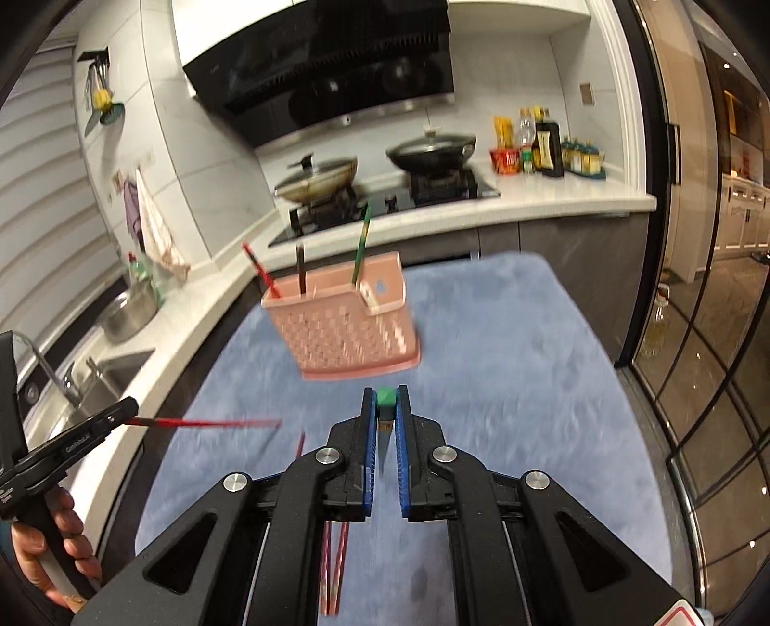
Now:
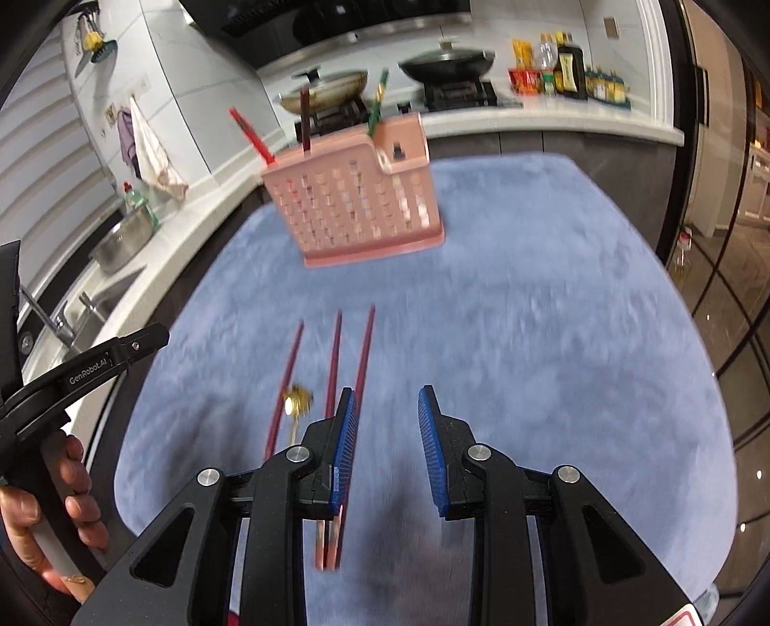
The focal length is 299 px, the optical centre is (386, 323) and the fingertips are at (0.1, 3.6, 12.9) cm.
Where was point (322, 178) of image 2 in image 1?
[316, 316]
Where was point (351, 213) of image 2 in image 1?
[341, 343]
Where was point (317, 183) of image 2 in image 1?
[313, 320]
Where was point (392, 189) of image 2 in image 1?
[375, 326]
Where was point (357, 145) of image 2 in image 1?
[345, 292]
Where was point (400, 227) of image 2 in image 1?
[382, 354]
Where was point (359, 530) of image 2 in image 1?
[352, 588]
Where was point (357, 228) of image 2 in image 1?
[346, 354]
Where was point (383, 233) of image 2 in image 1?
[368, 358]
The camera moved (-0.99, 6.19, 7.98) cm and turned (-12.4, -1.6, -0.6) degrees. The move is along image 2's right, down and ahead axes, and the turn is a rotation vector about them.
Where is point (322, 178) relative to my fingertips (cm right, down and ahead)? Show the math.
Match in image 1: (316, 316)
Lens distortion: too large to triangulate
Depth by eye ≈ 28.2 cm
Right of the camera ≈ -6.8 cm
Down from the camera ≈ -15.2 cm
Offset = (right, down, depth) - fingertips = (-6.8, -15.2, 28.2) - (0.1, 3.6, 12.9) = (-6.9, -18.8, 15.3) cm
Is that point where the fingertips would close? no
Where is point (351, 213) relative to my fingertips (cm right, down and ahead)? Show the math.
Match in image 1: (341, 343)
Lens distortion: too large to triangulate
Depth by eye ≈ 31.6 cm
Right of the camera ≈ -3.9 cm
Down from the camera ≈ -12.3 cm
Offset = (right, down, depth) - fingertips = (-3.9, -12.3, 31.6) - (0.1, 3.6, 12.9) = (-4.0, -15.9, 18.7) cm
Is that point where the fingertips would close? no
